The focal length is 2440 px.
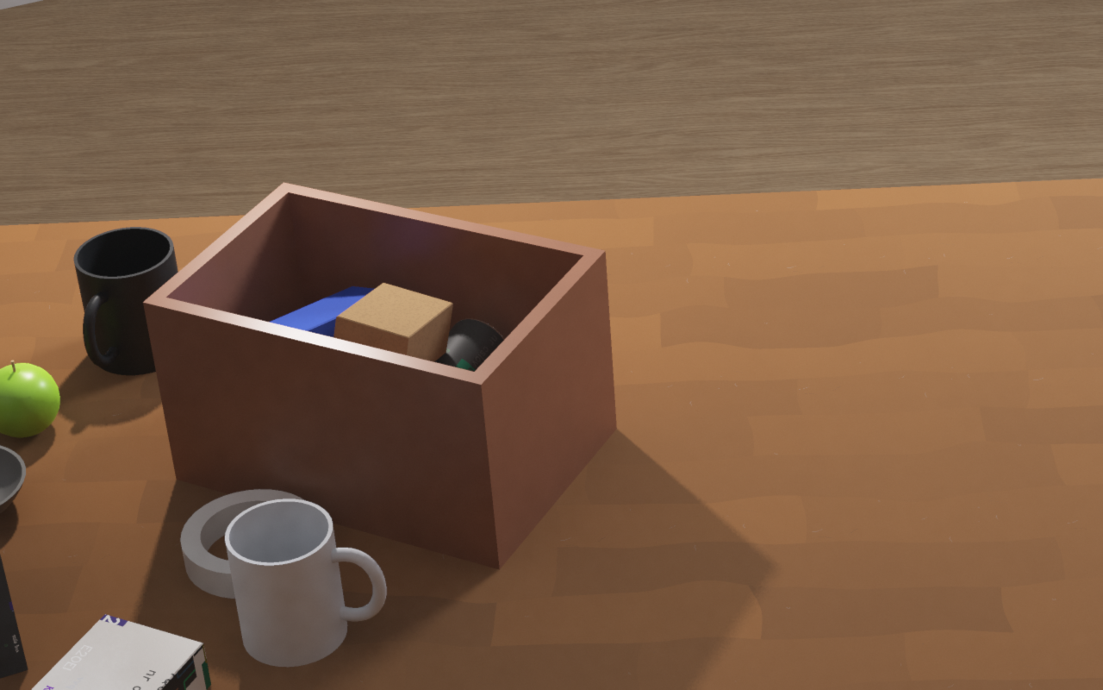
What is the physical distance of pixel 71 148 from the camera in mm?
4472

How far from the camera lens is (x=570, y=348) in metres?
1.89

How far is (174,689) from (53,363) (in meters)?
0.51

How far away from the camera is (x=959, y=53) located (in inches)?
179.26

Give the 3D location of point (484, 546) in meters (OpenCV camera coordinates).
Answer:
(-0.051, 0.152, 1.850)

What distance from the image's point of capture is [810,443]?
6.445 ft

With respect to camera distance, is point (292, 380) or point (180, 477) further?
point (180, 477)

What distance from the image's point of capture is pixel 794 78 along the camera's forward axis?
4.51 metres

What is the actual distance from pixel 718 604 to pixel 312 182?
260.4 cm

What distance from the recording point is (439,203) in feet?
13.81

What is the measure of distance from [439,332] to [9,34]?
321.9cm

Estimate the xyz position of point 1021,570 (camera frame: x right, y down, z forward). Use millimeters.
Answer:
(349, 167, 1813)

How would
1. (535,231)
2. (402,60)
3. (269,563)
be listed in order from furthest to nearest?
(402,60) > (535,231) > (269,563)

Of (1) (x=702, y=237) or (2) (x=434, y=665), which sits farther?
(1) (x=702, y=237)

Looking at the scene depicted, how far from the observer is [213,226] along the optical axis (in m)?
2.32

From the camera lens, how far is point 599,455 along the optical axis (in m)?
1.97

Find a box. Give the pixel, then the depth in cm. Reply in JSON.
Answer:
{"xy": [397, 323], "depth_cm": 186.1}

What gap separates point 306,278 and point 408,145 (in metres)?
2.35
